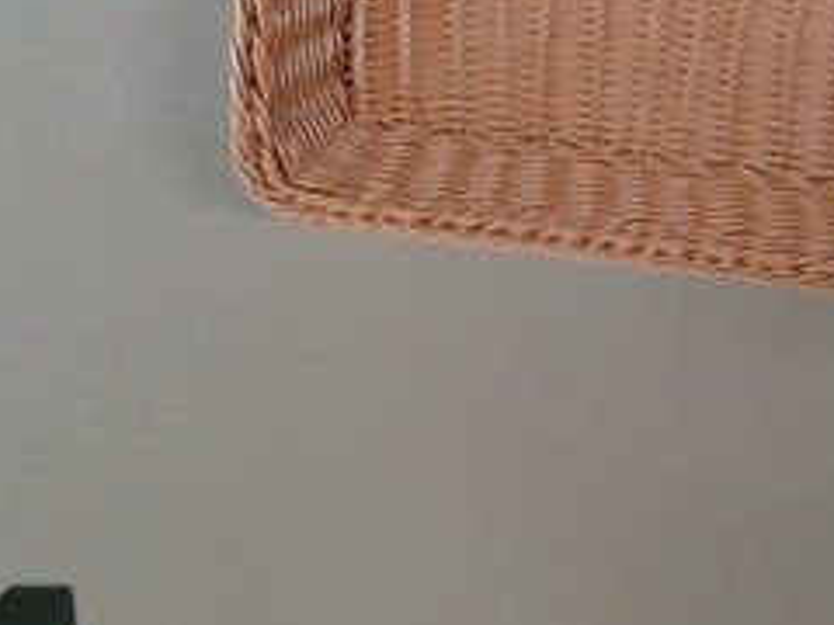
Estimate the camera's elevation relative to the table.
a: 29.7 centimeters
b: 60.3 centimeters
b: 60.3 centimeters
